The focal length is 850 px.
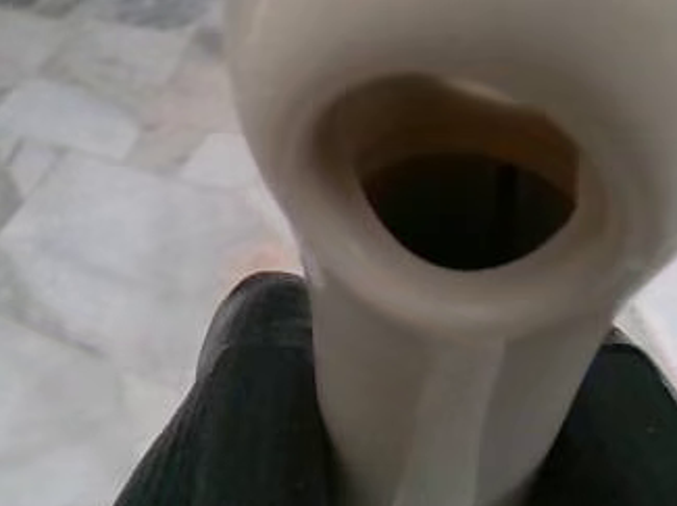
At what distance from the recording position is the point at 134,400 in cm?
105.5

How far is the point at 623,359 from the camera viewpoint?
0.267ft

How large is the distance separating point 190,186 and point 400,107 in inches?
48.16

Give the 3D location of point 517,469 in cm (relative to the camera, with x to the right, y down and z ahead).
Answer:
(1.5, 1.8, 7.0)

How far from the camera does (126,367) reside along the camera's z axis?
1.089 m

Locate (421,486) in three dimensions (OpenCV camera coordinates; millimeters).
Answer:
(7, 19, 70)

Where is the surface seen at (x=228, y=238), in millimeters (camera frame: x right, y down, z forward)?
(-152, -20, 1182)

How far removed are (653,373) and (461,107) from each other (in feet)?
0.112

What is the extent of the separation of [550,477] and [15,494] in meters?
1.059

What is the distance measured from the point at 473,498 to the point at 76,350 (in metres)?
1.121

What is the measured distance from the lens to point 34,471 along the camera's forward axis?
1029mm

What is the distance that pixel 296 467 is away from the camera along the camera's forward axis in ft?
0.219

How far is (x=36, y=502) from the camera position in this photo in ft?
3.291

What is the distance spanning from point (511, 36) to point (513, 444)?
3.1cm

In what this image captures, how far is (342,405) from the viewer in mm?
66

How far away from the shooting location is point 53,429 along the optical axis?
1058 millimetres

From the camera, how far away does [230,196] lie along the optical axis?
4.035ft
